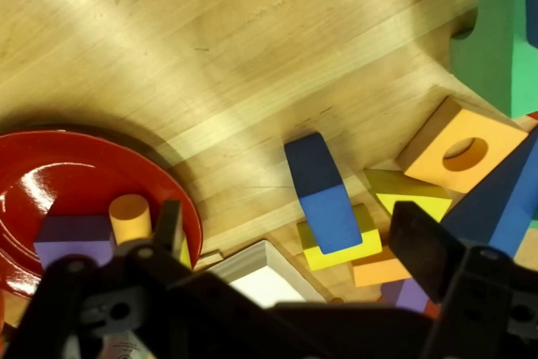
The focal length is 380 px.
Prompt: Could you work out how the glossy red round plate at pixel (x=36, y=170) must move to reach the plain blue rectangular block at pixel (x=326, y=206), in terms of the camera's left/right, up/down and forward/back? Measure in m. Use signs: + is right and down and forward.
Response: (0.255, 0.028, -0.061)

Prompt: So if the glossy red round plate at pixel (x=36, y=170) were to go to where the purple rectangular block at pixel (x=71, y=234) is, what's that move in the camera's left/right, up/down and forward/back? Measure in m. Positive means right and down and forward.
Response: (0.027, 0.063, 0.015)

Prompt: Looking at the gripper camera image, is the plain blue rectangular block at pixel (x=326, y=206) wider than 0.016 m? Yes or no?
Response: Yes.

